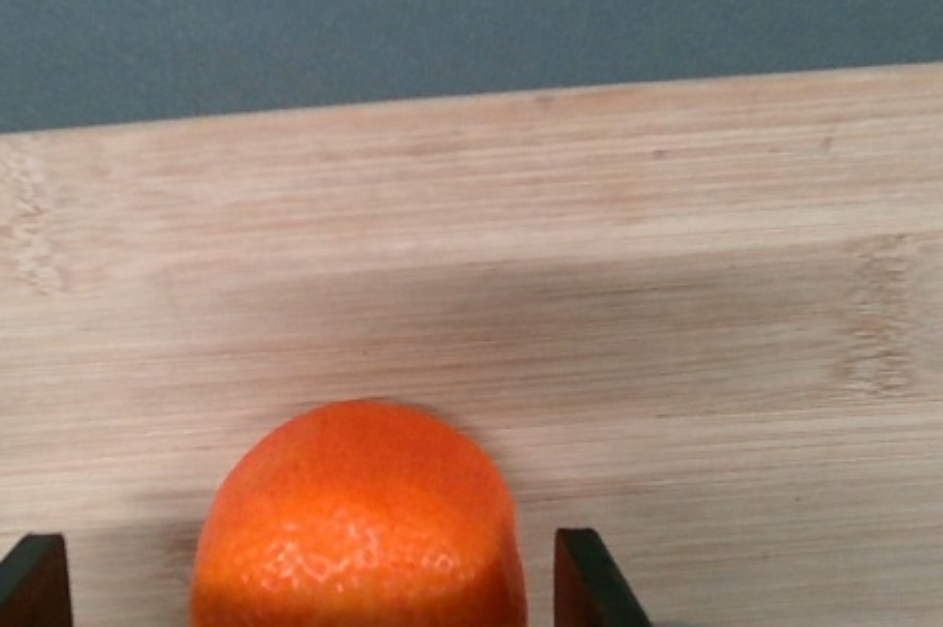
> Operator question: is the cutting board seen at (731, 316) on the right of the gripper?
yes
> How far away is the orange seen at (357, 606) from the hand's fingertips (centimeters)?
approximately 3.0 cm
> What's the approach distance from the fingertips to the cutting board seen at (731, 316) (centimeters)?
approximately 2.1 cm
